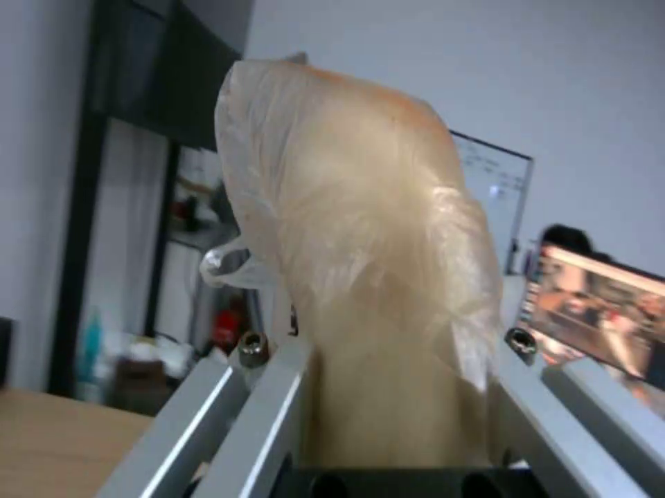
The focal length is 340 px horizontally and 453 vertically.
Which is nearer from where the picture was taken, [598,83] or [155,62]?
[155,62]

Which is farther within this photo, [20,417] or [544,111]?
[544,111]

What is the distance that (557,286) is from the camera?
3.746ft

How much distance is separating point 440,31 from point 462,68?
28.5cm

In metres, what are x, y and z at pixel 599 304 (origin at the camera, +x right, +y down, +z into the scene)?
(0.827, 0.133, 1.062)

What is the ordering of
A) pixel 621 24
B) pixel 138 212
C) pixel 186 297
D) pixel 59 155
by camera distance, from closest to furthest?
1. pixel 59 155
2. pixel 138 212
3. pixel 186 297
4. pixel 621 24

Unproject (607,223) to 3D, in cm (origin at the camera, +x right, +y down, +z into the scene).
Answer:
(236.0, -16.7, 294.8)

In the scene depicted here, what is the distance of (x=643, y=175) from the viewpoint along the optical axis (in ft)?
9.445

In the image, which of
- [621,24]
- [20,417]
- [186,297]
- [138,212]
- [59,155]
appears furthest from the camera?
[621,24]

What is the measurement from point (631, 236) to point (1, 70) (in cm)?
394.2

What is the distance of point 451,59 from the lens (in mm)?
2786

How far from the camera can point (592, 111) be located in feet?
9.430

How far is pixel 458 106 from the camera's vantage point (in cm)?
282.8

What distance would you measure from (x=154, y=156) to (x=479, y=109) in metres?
2.560

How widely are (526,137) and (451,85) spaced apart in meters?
0.731

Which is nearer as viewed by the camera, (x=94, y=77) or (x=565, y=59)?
(x=94, y=77)

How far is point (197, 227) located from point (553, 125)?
9.475 ft

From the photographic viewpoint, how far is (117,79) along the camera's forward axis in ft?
2.322

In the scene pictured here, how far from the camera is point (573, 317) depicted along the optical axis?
109.0 centimetres

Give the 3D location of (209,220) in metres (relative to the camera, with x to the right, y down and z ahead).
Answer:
(-0.756, -0.123, 2.015)

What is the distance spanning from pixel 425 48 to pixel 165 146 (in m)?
2.287

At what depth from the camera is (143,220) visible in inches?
45.22

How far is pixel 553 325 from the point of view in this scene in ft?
3.662
